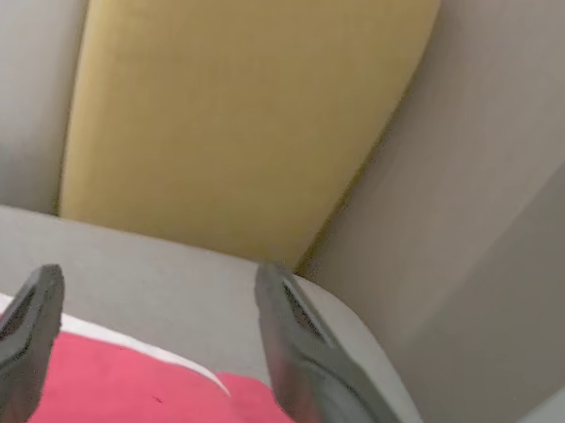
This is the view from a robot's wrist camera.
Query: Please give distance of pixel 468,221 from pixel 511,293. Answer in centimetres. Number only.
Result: 7.6
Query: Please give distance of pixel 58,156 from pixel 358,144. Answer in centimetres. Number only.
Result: 35.4
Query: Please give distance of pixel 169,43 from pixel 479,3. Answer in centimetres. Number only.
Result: 28.2
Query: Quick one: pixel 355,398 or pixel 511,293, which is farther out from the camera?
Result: pixel 511,293
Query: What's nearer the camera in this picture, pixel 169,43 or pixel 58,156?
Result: pixel 169,43
